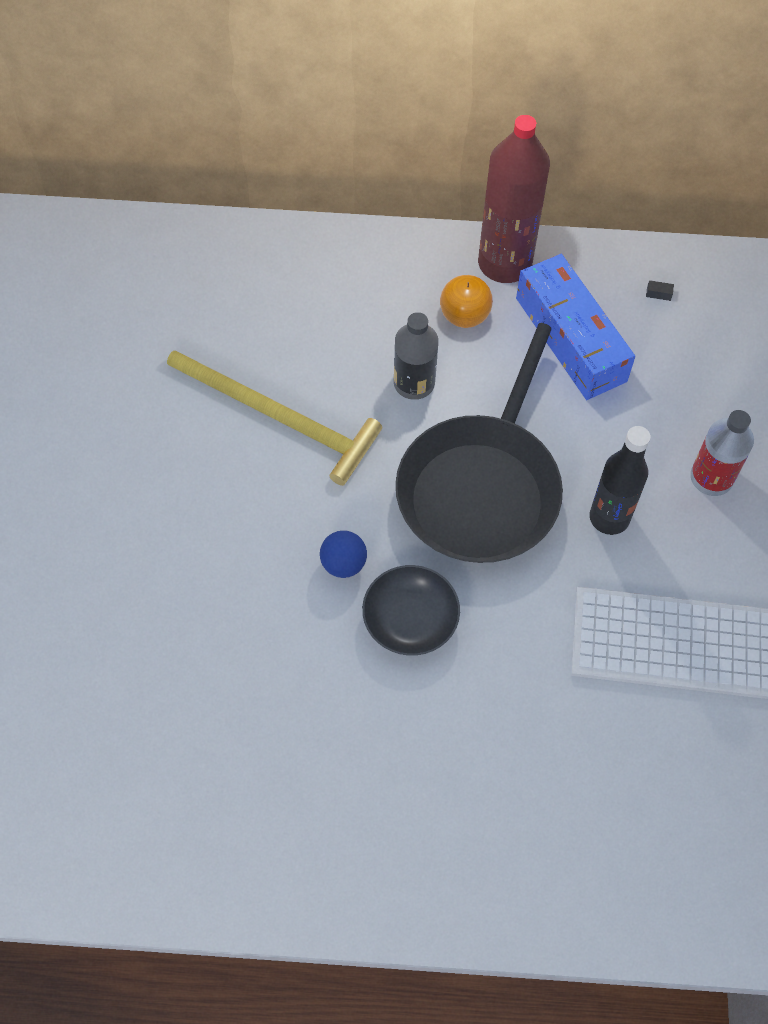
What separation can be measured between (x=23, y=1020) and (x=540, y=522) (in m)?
1.326

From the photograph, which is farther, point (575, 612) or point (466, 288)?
point (466, 288)

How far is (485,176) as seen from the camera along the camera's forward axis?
228.0 cm

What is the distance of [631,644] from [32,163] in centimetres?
134.1

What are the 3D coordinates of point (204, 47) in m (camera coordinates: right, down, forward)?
(-0.279, -0.722, 2.062)

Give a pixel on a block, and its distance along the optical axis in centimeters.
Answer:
[659,290], 209.4 centimeters

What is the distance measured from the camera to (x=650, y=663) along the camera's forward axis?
71.23 inches

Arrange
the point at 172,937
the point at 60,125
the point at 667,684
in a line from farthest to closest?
1. the point at 60,125
2. the point at 667,684
3. the point at 172,937

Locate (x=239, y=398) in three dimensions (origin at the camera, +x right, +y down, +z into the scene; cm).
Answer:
(-21.7, -17.1, 199.5)

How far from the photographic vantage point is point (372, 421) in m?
1.969

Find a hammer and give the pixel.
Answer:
[286,416]

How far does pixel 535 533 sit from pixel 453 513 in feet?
0.402

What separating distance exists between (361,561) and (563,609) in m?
0.292

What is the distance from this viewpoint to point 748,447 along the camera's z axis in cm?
184.6

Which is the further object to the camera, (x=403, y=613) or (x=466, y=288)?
(x=466, y=288)

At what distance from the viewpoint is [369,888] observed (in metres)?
1.685

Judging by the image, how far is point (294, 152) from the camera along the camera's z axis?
7.409 ft

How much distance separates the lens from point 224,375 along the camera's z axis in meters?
2.011

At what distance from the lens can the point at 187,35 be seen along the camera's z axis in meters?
2.043
